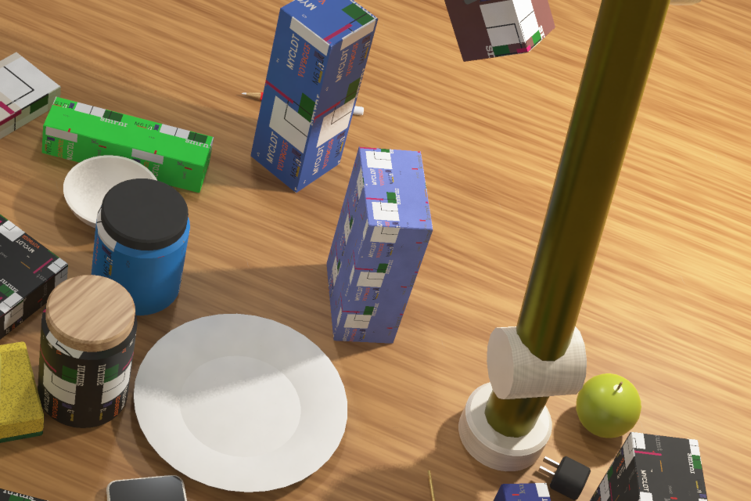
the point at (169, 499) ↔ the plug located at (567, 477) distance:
0.37 m
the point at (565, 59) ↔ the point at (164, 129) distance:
0.54 m
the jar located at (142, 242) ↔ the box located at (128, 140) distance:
0.21 m
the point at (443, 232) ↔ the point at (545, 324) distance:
0.33 m
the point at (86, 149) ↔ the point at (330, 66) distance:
0.28 m
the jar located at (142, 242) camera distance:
1.35 m
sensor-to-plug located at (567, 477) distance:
1.38 m
